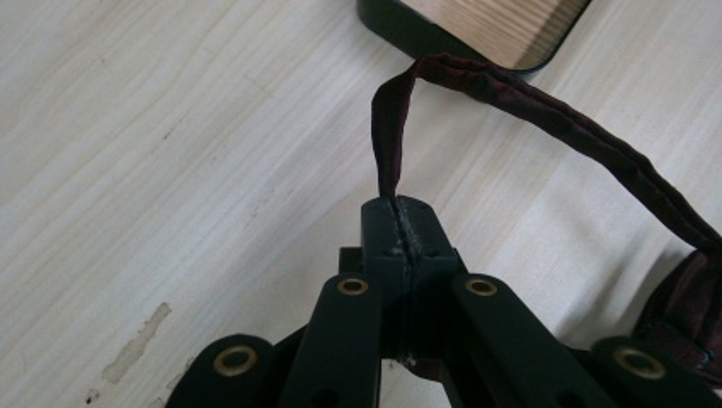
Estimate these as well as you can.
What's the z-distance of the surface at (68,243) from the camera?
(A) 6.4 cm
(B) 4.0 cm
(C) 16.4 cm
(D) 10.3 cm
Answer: C
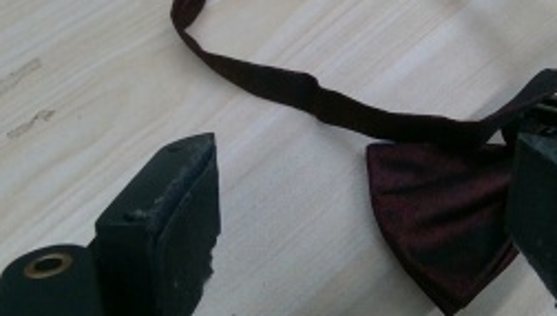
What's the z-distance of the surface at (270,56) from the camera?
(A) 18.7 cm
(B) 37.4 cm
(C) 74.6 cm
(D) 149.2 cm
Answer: A
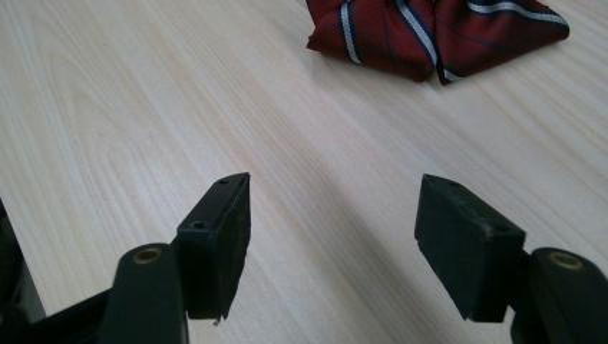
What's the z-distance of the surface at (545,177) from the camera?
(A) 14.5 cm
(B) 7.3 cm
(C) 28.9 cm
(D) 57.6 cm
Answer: A
